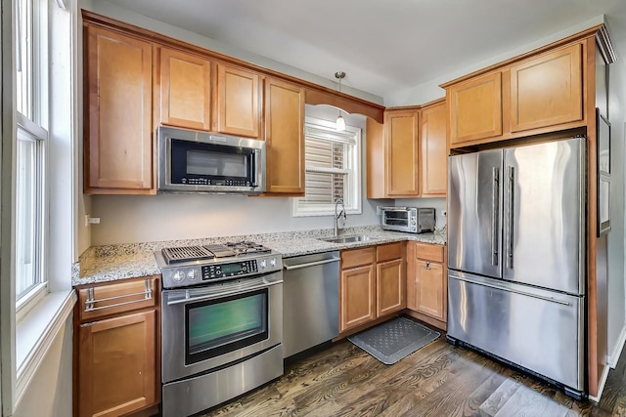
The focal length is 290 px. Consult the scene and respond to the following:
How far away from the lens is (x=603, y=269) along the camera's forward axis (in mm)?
2117

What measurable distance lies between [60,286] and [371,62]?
3.15 m

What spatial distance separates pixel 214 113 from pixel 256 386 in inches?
81.7

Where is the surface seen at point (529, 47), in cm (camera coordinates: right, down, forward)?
(204, -152, 271)

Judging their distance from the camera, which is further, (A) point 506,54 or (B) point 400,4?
(A) point 506,54

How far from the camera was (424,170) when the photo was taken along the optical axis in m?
3.42

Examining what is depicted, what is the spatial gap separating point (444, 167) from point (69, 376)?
349 centimetres

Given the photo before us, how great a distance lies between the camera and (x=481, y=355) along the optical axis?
2.53 meters

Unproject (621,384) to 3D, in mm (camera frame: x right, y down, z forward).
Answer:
(2305, 1315, 2145)

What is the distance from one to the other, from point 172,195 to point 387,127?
2.55 metres

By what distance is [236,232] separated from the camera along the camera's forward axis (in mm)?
2746

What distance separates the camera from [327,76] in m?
3.33

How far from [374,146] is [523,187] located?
72.0 inches

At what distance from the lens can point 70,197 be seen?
1.60 metres

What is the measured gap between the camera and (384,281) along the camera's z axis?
10.00ft

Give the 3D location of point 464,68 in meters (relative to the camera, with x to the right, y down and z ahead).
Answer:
(1.68, -1.56, 3.19)

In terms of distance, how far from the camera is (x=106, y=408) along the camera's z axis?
1.64 m

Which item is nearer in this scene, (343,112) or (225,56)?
(225,56)

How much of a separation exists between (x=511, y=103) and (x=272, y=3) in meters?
2.04

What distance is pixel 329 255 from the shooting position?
8.41 feet

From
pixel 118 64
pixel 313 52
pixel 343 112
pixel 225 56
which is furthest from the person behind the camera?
pixel 343 112

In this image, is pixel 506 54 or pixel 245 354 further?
pixel 506 54

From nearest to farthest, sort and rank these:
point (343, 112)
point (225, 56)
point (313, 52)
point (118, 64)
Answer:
point (118, 64) → point (225, 56) → point (313, 52) → point (343, 112)
